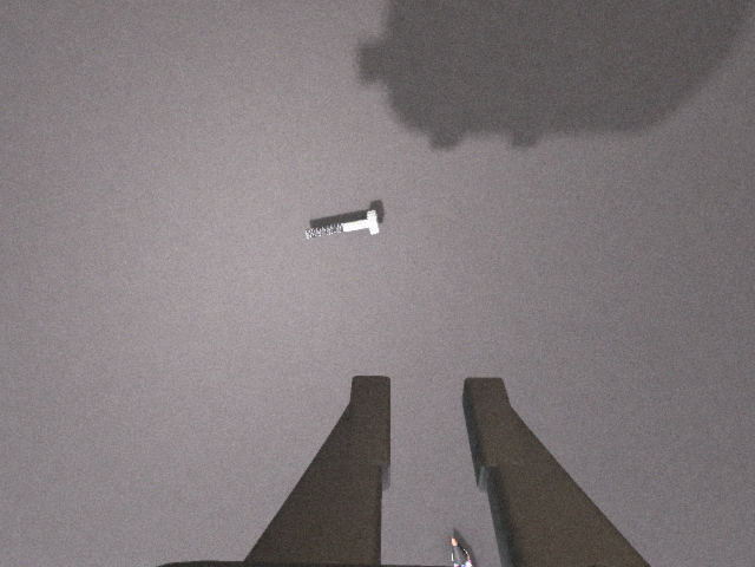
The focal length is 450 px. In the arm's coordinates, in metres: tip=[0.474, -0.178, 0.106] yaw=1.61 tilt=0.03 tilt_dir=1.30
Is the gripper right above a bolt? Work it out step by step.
Bolt: at (347, 226)
Where the gripper would land: (406, 234)
Error right in the picture: about -0.024 m
Error up in the picture: about 0.007 m
Picture right, in the arm's axes = (cos(yaw), sin(yaw)) = (cos(1.61), sin(1.61)) = (-0.039, 0.999)
Picture up, in the arm's axes = (-sin(yaw), cos(yaw)) = (-0.999, -0.039)
Move = error right * picture right + error up * picture up = -0.024 * (-0.039, 0.999) + 0.007 * (-0.999, -0.039) = (-0.006, -0.024) m
New position = tip + move = (0.474, -0.178) + (-0.006, -0.024) = (0.468, -0.202) m
Distance to move = sqrt((-0.006)^2 + (-0.024)^2) = 0.025 m
Lined up (within 0.02 m)? 0.025 >= 0.02, so no
